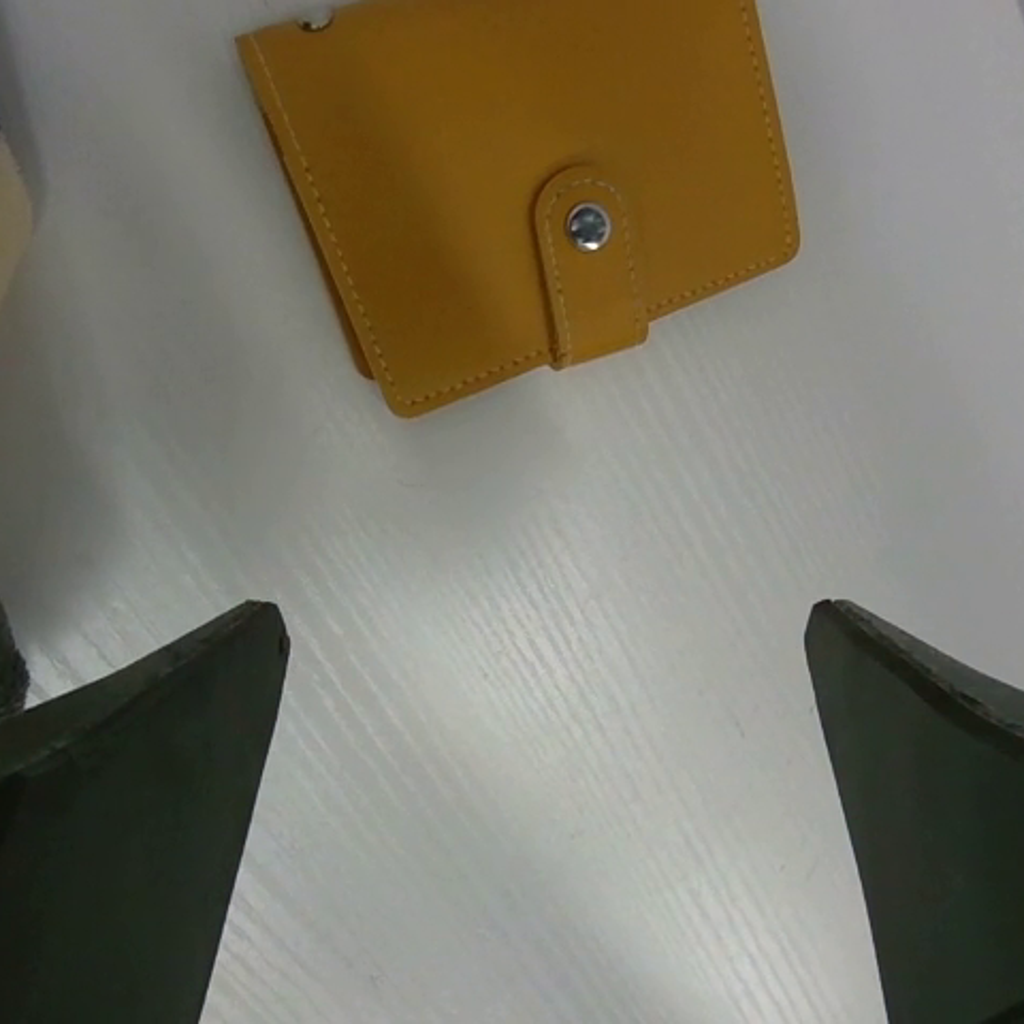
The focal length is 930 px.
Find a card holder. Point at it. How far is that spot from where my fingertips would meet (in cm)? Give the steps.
Where the fingertips would meet: pixel (542, 619), depth ≈ 15.0 cm
Card holder: pixel (528, 144), depth ≈ 18.9 cm
Forward = object depth - fingertip depth = 18.9 - 15.0 = 3.9 cm
Right of the fingertips ≈ -0.3 cm
Down from the fingertips ≈ -9.3 cm
Total distance = √(forward² + right² + down²) = √(3.9² + (-0.3)² + (-9.3)²) = 10.1 cm
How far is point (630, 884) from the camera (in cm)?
25.5
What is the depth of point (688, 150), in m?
0.199
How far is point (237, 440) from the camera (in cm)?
19.8
